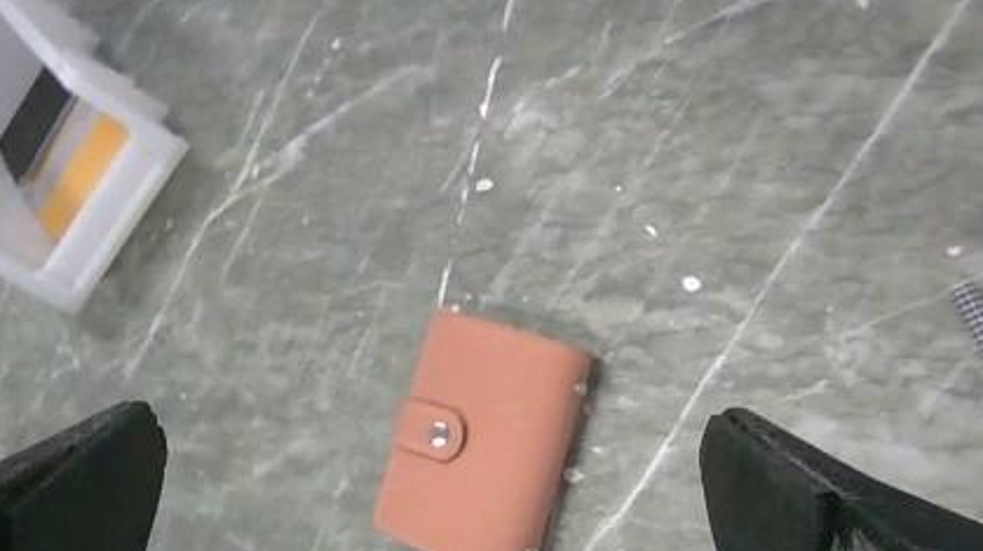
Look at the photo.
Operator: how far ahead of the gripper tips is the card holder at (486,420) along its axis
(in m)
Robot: Moving straight along its axis, the tool tip reaches the level of the card holder at (486,420) after 0.134 m.
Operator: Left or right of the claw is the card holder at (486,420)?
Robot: To center on the card holder at (486,420), the arm must translate right.
